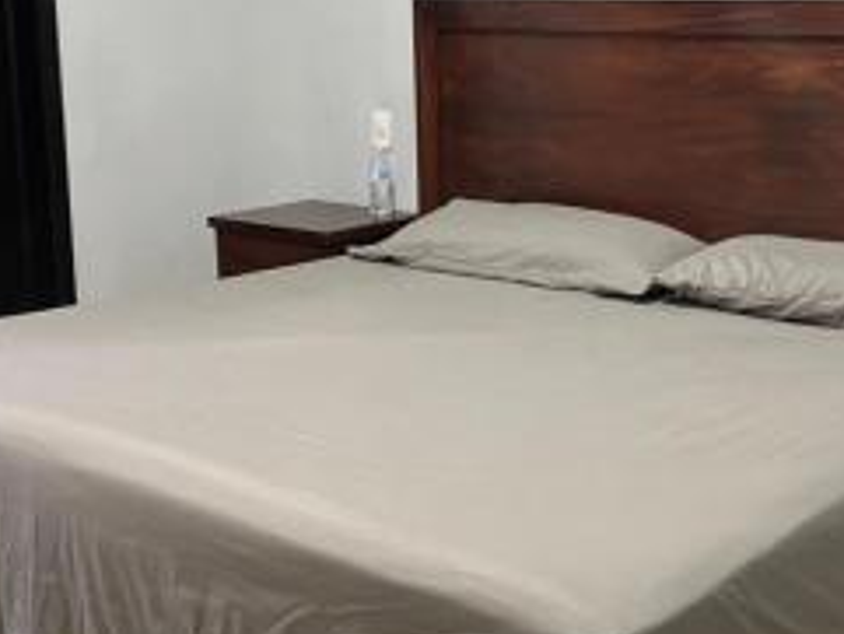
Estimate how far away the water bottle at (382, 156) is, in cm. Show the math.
Endpoints: (382, 107), (382, 217)
Physical span ≈ 30.8 cm
Span in pixels = 217 − 107 = 110 px
Focal length ≈ 1340 px
Depth = focal length × physical span ÷ span in pixels = 1340 × 30.8 ÷ 110 = 375.2 cm
